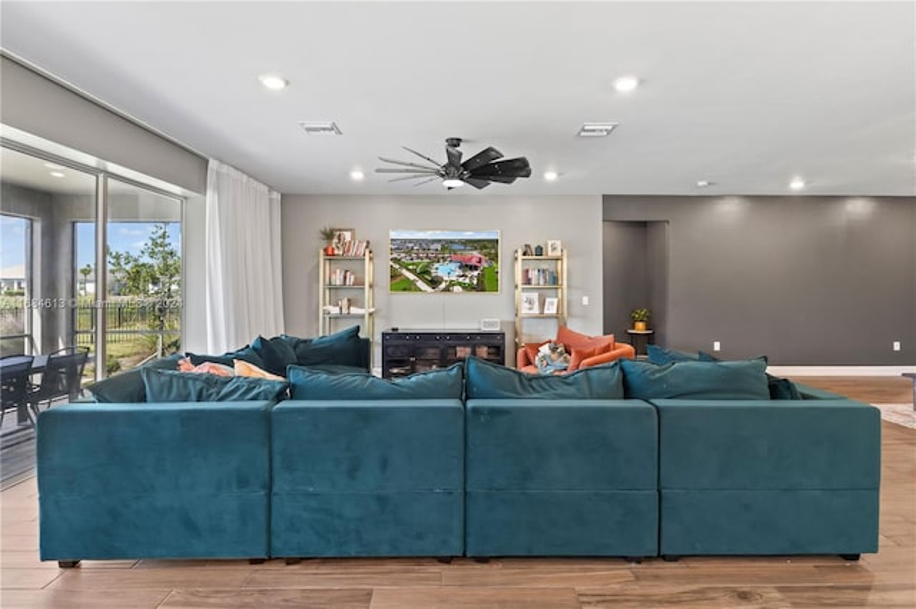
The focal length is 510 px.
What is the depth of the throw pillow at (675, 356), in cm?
310.2
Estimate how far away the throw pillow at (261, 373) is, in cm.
285.5
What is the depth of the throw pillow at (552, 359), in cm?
465.2
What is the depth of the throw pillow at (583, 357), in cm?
481.6
